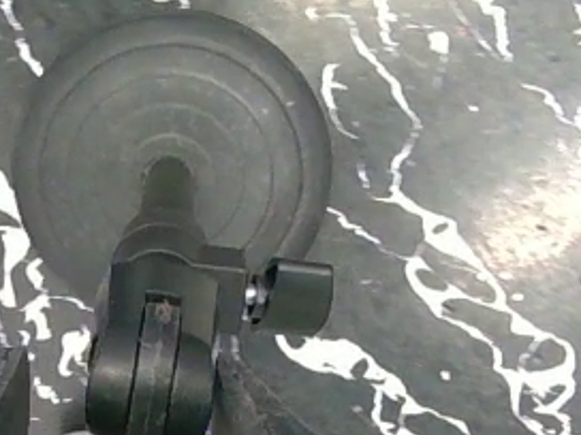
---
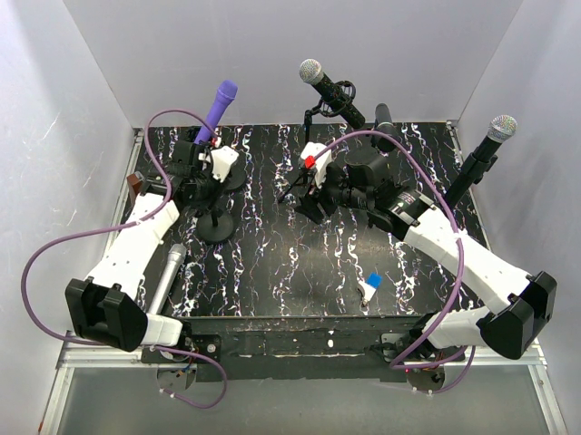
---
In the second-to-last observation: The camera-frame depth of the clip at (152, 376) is 0.135 m.
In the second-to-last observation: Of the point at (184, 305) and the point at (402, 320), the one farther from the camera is the point at (402, 320).
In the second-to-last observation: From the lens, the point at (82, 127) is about 0.298 m away.
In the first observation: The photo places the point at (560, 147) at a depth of 0.313 m.
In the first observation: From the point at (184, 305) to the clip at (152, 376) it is 0.020 m.
